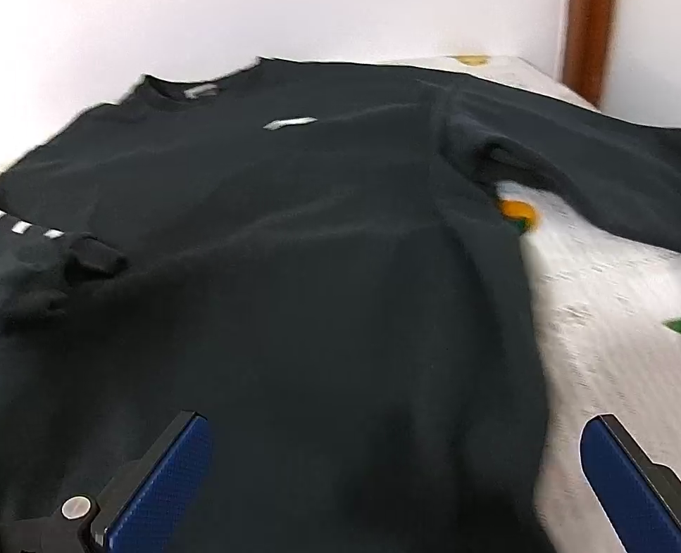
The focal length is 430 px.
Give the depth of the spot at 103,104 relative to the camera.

0.505m.

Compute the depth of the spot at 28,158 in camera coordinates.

0.436m.

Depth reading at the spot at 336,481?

0.171m.

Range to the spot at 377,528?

0.156m.

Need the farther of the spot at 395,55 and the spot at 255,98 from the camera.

The spot at 395,55.

